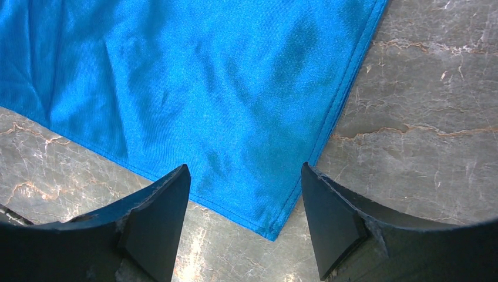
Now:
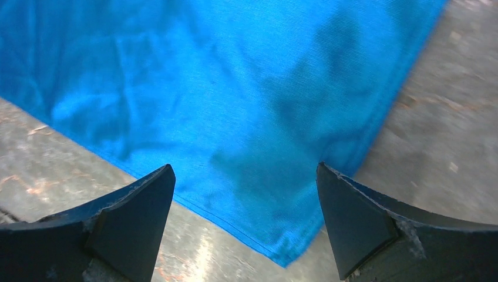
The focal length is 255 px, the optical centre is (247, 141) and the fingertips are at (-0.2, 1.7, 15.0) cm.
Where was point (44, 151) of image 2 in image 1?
[61, 160]
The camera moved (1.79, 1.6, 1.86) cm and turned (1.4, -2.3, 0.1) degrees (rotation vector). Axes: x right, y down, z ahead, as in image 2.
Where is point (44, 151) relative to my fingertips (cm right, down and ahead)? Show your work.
Same point in image 1: (61, 160)
Lens distortion: small
Corrected for the turn = (61, 160) rotated by (-1.4, 2.3, -0.1) degrees = (76, 166)
Parallax in x = 76 - 44 = 32 px
Pixels from centre = 76 - 247 = -171 px
Depth = (focal length * move right - pixels from centre * move ahead) / parallax = (255 * 1.79 - (-171) * 1.86) / 32 = (456.45 - (-318.06)) / 32 = 774.51 / 32 = 24.2 cm
Right of the camera: about -19.5 cm
Down from the camera: about 1.0 cm
Offset = (right, down, depth) - fingertips = (-19.5, 1.0, 24.2) - (-0.2, 1.7, 15.0) = (-19.3, -0.7, 9.2) cm
Between the fingers? no
